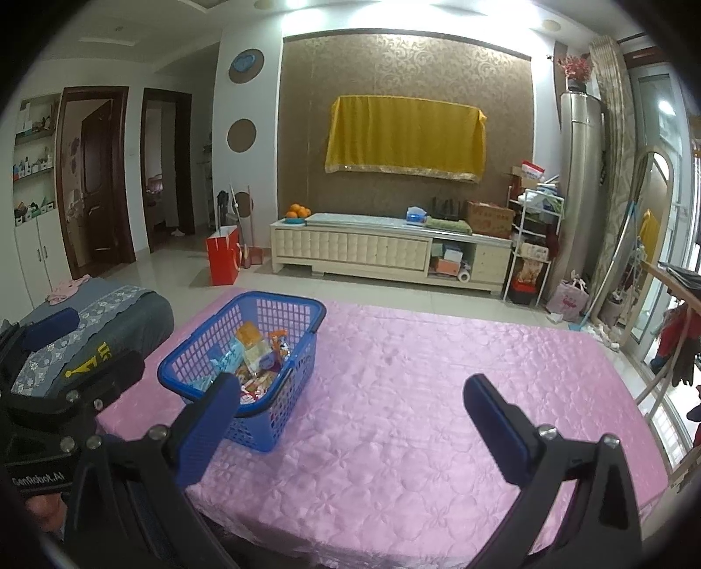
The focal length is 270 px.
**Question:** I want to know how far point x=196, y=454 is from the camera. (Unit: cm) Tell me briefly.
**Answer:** Point x=196, y=454 is at a depth of 6.6 centimetres.

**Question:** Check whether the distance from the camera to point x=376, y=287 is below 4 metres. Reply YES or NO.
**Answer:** YES

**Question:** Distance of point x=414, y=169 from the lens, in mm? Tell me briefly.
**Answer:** Looking through the camera, point x=414, y=169 is about 1729 millimetres away.

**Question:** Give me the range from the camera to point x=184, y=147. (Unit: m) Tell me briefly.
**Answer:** Measured from the camera, point x=184, y=147 is 2.652 metres away.

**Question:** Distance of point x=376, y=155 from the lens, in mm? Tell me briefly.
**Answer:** Point x=376, y=155 sits 1730 millimetres from the camera.

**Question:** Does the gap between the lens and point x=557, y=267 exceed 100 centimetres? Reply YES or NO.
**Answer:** YES

